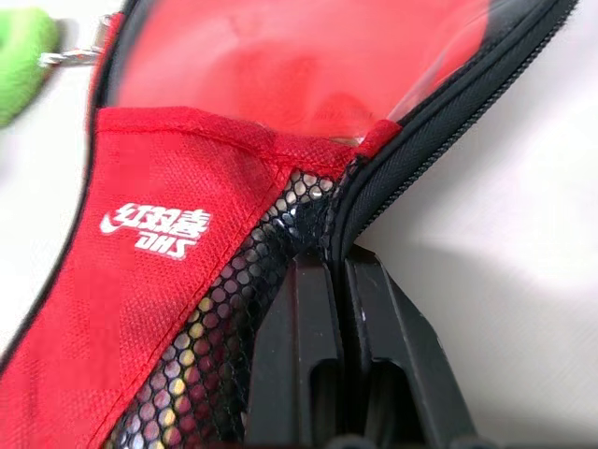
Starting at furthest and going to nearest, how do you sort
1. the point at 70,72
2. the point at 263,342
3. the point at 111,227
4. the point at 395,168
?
the point at 70,72
the point at 111,227
the point at 395,168
the point at 263,342

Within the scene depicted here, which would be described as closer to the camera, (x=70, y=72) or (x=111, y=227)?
(x=111, y=227)

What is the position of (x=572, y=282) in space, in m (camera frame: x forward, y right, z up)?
(0.087, 0.066, -0.014)

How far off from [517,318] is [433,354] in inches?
1.65

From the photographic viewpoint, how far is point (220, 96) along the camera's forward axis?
132 mm

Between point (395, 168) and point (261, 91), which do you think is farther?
point (261, 91)

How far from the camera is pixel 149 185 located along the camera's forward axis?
4.56 inches

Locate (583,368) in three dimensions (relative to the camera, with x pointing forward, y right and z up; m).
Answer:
(0.081, 0.064, -0.032)

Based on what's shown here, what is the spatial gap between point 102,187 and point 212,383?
3.15 inches

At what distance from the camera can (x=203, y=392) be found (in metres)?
0.081

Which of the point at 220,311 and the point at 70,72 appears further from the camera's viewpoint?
the point at 70,72

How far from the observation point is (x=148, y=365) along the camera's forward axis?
0.086 metres

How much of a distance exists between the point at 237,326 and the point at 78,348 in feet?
0.157

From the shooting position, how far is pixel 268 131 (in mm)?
108

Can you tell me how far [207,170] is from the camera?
0.109 metres

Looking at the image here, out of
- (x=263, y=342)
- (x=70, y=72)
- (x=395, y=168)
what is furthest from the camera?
(x=70, y=72)

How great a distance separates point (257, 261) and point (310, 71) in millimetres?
68

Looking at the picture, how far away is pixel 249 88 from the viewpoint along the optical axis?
0.425 ft

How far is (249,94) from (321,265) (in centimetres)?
7.8

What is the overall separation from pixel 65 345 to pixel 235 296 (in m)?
0.054

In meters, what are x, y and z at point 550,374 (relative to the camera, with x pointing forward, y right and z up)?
(0.082, 0.057, -0.034)

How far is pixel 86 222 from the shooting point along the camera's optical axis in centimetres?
12.1

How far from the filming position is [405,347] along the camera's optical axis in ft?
0.202
